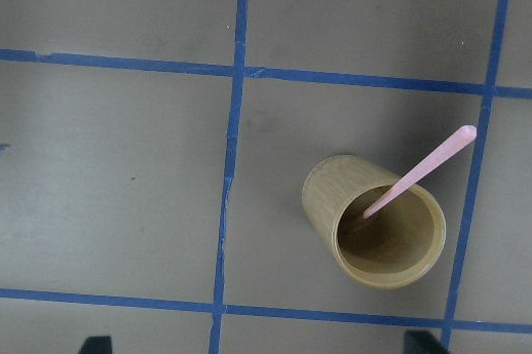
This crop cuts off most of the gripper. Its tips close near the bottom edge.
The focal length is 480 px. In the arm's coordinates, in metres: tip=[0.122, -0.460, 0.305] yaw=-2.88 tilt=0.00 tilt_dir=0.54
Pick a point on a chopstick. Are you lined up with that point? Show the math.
Chopstick: pixel (423, 169)
Where the gripper would land: (234, 194)
Error right in the image ≈ 0.113 m
Error up in the image ≈ 0.040 m
Image right, in the arm's axes = (cos(yaw), sin(yaw)) = (cos(-2.88), sin(-2.88)) = (-0.966, -0.259)
Image up, in the arm's axes = (-sin(yaw), cos(yaw)) = (0.259, -0.966)
Move = error right * image right + error up * image up = 0.113 * (-0.966, -0.259) + 0.040 * (0.259, -0.966) = (-0.099, -0.068) m
Goal = tip + move = (0.122, -0.460) + (-0.099, -0.068) = (0.023, -0.528) m
Distance to move = sqrt((-0.099)^2 + (-0.068)^2) = 0.120 m
Lined up (within 0.02 m)? 0.120 >= 0.02, so no
